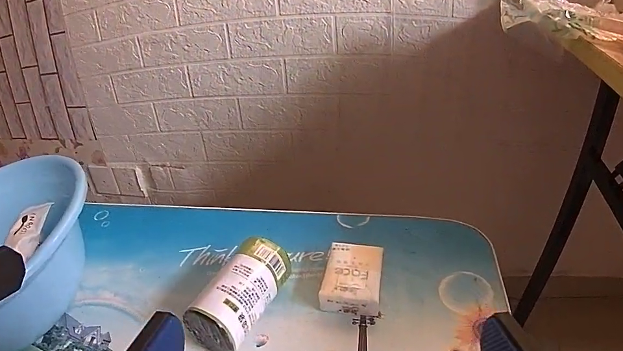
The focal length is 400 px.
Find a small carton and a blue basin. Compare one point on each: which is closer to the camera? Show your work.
Small carton: pixel (350, 289), depth ≈ 31.2 cm
Blue basin: pixel (30, 312), depth ≈ 24.6 cm
Compare the depths: 24.6 < 31.2
Closer to the camera: blue basin
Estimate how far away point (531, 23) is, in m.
0.38
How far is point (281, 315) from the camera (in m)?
0.32
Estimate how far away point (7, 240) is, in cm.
30.8
